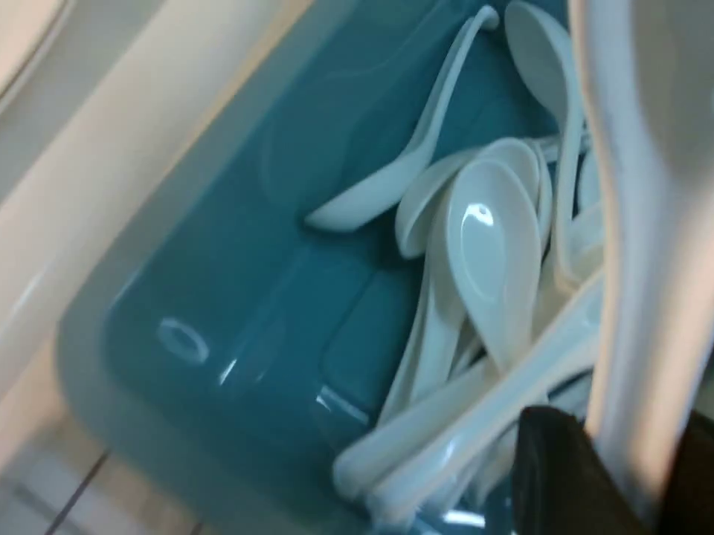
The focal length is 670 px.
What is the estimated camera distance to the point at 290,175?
0.268 meters

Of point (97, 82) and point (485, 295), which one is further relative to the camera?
point (97, 82)

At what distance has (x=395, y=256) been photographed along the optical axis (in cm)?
28.5

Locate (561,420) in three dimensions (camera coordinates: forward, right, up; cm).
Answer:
(10.1, 3.1, -2.3)

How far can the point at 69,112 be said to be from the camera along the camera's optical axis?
32.0cm

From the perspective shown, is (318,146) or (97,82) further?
(97,82)

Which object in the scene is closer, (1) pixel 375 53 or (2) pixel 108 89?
(1) pixel 375 53

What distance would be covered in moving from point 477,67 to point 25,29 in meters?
0.218

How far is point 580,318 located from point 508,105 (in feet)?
0.400

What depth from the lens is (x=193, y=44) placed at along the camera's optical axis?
351mm

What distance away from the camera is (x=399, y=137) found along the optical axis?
0.302 metres

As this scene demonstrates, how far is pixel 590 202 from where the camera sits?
10.66 inches

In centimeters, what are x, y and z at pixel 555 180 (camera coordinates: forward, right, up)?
(27.2, 7.9, 3.5)

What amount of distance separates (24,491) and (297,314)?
12.3cm

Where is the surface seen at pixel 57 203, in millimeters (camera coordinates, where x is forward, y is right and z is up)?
(304, -134, 28)

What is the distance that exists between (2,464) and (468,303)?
18.7 centimetres

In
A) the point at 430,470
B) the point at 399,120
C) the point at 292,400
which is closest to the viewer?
the point at 430,470

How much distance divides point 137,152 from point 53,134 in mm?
38

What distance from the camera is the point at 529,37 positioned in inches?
12.79

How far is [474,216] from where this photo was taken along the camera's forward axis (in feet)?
0.879

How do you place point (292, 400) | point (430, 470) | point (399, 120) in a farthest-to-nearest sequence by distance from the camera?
point (399, 120), point (292, 400), point (430, 470)

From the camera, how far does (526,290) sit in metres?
0.259

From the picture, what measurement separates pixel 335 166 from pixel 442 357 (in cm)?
9.3
